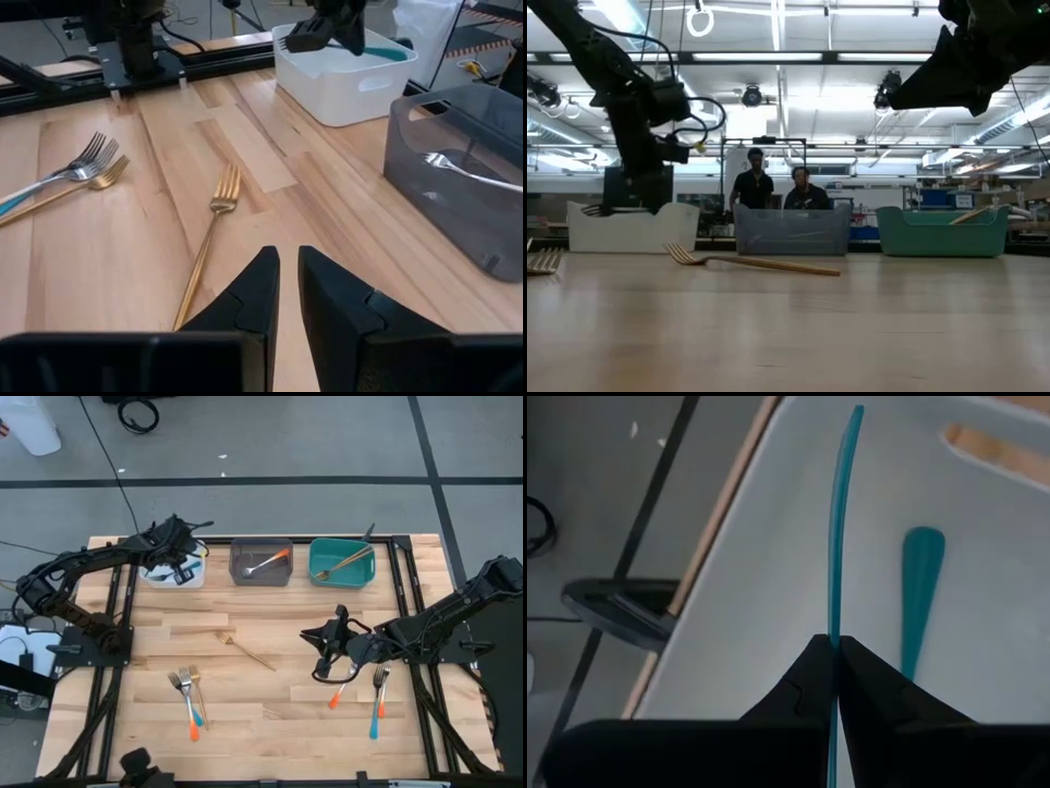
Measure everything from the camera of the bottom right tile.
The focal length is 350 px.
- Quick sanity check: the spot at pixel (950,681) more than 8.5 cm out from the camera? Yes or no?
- Yes
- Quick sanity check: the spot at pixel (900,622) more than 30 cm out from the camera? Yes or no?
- No
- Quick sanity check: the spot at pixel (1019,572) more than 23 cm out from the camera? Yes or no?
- No
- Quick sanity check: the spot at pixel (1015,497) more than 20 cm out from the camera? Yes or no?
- No
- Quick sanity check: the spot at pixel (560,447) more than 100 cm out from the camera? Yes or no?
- Yes
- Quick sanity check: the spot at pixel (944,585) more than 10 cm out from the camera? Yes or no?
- Yes
